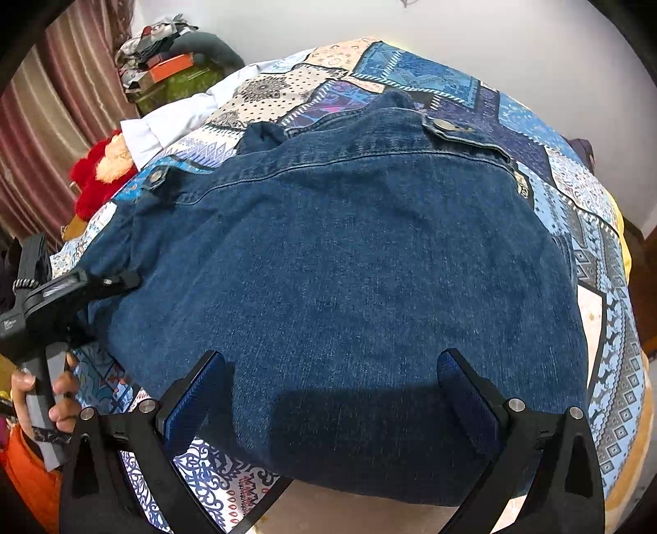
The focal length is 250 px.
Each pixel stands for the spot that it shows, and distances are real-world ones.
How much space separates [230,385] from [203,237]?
127 mm

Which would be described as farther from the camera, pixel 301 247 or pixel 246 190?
pixel 246 190

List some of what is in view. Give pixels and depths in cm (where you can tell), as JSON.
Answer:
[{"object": "white pillow", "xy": [173, 119], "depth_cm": 40.3}, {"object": "dark blue denim jacket", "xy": [349, 267], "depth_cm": 14.6}, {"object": "red plush toy", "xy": [99, 177]}, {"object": "patchwork bed quilt", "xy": [411, 70], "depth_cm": 37.8}]

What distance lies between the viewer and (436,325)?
0.392 feet

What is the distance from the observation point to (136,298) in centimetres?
18.3

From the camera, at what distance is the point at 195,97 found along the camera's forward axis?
46.2cm

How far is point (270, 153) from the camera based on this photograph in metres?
0.201

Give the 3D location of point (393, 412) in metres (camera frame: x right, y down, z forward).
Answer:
(0.029, 0.061, 0.100)

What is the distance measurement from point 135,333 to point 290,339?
148 millimetres

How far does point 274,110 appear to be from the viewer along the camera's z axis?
0.364 meters

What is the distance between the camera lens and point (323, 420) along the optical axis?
10.4cm

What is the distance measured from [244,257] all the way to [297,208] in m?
0.051

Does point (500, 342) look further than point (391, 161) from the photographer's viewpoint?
No

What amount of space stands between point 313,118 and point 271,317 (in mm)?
353

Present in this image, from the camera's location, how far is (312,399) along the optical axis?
0.362 feet

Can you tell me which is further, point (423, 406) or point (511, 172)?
point (511, 172)

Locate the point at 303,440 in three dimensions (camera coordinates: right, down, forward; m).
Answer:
(-0.013, 0.077, 0.101)

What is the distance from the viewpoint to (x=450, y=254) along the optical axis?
0.135 meters
